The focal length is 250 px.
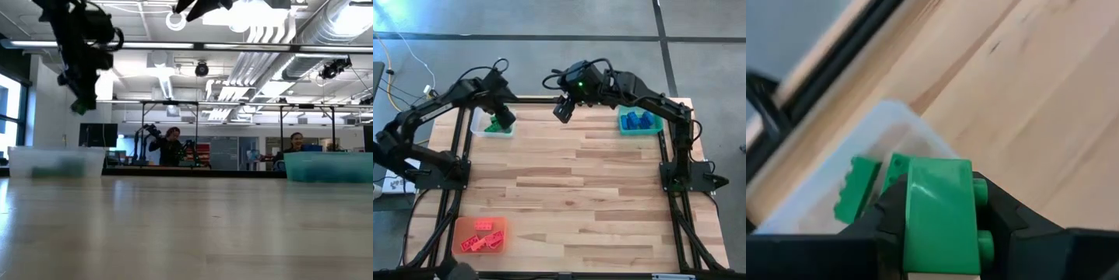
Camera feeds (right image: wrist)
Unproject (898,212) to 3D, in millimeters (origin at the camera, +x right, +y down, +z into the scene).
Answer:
(-10, 21, 72)

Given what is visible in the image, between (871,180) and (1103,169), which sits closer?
(871,180)

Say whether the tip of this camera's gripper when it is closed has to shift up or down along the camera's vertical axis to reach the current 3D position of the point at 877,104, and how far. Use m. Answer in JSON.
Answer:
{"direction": "up", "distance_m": 0.058}

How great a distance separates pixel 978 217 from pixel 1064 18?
0.269 metres

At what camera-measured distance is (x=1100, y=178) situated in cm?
26.3

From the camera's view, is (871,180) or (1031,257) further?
(871,180)

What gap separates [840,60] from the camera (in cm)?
26.3

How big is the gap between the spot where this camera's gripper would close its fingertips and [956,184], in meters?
0.041

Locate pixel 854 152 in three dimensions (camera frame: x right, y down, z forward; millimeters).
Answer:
(-75, 12, 237)

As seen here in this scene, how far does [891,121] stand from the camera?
0.269 m

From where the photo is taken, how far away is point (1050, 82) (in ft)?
0.880

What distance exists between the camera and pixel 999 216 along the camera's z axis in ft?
0.247

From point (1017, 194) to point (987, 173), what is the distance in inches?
1.47

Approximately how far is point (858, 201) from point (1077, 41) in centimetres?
27.4

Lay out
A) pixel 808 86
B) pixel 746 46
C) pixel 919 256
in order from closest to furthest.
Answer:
1. pixel 919 256
2. pixel 808 86
3. pixel 746 46

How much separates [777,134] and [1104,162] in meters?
0.334

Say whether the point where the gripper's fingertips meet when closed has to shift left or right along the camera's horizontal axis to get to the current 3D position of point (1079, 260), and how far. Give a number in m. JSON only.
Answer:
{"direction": "right", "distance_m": 0.022}

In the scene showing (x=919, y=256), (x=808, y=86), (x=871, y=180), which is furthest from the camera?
(x=808, y=86)

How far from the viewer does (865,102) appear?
0.884 feet

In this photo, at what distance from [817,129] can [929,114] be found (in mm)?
124

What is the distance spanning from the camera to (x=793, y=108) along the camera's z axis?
0.845ft

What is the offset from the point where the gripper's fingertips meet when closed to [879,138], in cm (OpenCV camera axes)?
(-6.1, -2.1, 15.8)

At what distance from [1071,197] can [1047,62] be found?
5.53 inches

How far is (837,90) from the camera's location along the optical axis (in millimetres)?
270

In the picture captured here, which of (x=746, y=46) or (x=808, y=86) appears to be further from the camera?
(x=746, y=46)

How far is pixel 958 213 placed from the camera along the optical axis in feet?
0.215

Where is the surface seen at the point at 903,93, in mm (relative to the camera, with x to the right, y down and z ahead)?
(-32, -50, 270)
